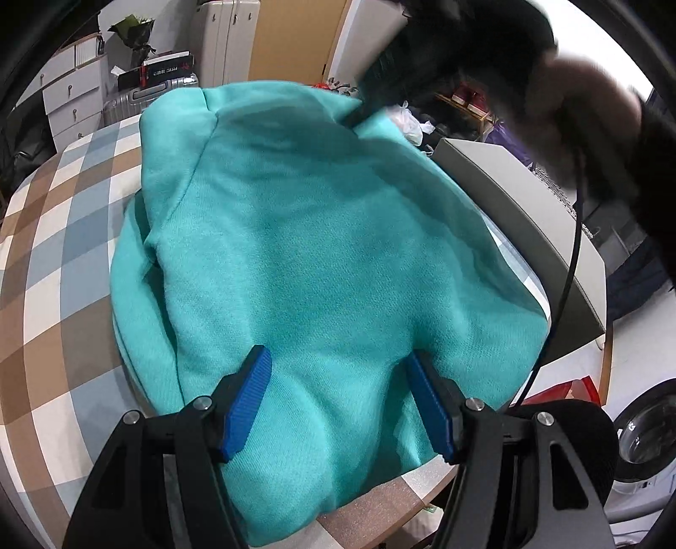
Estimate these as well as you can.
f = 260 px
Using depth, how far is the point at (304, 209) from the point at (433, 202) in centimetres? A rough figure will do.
8 centimeters or so.
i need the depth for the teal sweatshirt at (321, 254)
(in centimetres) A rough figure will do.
It's roughly 12 centimeters from the lens.
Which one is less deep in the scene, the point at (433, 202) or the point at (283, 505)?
Closer: the point at (283, 505)
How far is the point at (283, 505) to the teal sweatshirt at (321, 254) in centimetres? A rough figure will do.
Somewhere around 11 centimeters.
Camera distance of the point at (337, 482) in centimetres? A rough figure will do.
9 centimeters, roughly.
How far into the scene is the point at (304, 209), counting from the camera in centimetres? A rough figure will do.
Estimated at 13 centimeters.
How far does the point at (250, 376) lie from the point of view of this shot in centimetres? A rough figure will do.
Estimated at 9 centimeters.
